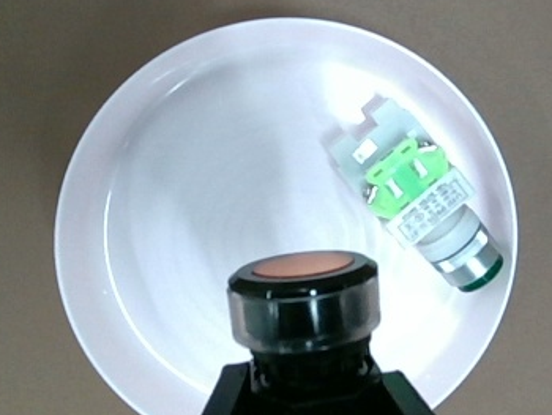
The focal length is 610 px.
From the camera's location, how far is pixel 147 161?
0.25m

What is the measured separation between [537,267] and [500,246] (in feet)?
0.11

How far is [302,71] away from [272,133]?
1.09 inches

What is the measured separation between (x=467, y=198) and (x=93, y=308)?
0.513ft

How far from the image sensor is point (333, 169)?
10.00 inches

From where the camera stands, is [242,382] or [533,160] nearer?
[242,382]

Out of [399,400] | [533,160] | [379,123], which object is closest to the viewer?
[399,400]

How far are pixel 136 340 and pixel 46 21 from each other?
0.438 feet

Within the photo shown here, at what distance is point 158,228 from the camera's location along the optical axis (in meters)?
0.26

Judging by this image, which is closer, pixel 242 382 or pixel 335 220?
pixel 242 382

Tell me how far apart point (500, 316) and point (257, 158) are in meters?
0.12

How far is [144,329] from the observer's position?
0.885ft

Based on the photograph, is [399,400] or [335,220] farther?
[335,220]

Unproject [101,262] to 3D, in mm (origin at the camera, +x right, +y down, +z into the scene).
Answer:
(-70, 22, 261)

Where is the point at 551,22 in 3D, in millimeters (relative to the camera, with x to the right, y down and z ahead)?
(115, -78, 240)

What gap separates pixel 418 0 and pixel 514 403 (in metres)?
0.19

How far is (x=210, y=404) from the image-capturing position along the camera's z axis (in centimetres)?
14.4

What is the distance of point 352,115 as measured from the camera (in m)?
0.25

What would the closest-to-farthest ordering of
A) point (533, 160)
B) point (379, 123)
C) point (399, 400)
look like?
point (399, 400) < point (379, 123) < point (533, 160)

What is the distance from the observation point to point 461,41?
243mm

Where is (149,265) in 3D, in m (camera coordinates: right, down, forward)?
(-0.052, 0.024, 0.264)

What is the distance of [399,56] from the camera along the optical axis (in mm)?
229

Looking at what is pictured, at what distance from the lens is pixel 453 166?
227mm
